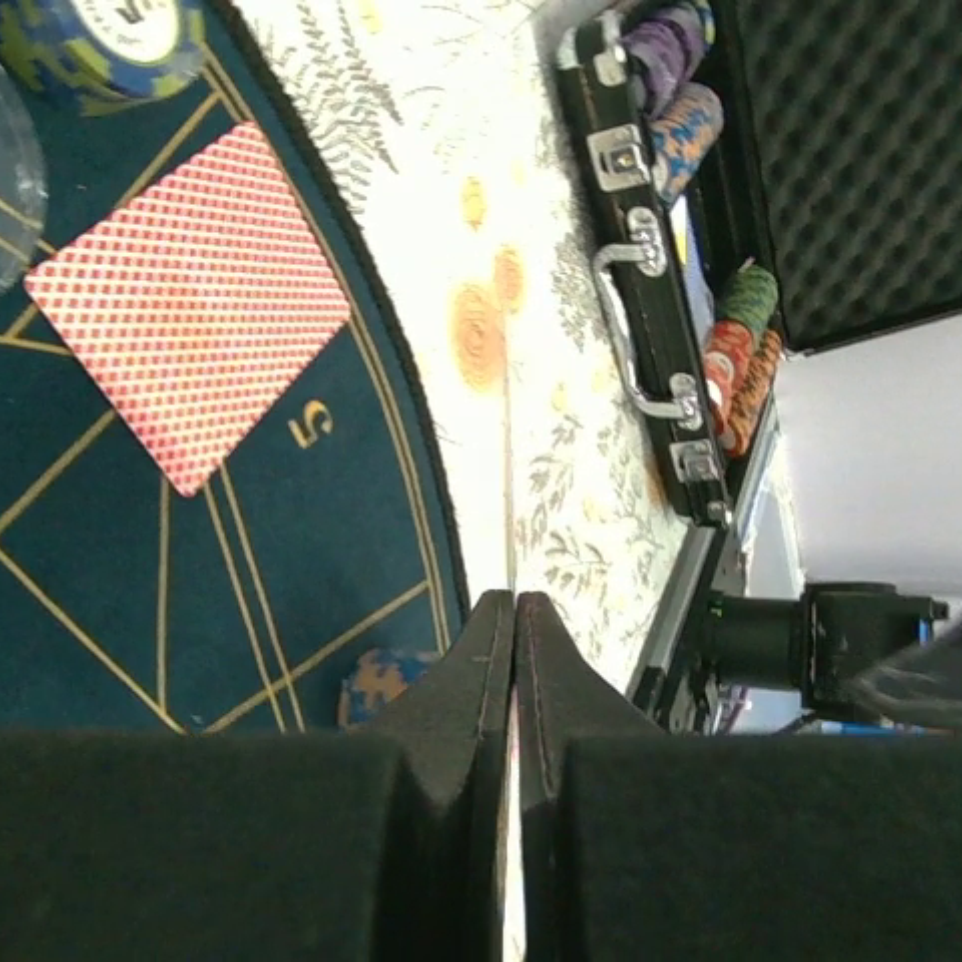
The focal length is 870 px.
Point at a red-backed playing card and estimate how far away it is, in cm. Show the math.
Location: (193, 301)
Endpoints: (135, 200), (278, 395)
Apparent size = √((278 − 135)² + (395 − 200)²) = 242 px
Actual size ≈ 6.2 cm
Distance = focal length × actual size ÷ apparent size = 870 × 6.2 ÷ 242 = 22.3 cm
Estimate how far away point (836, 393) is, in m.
0.806
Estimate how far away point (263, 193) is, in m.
0.241
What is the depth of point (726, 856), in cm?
3.1
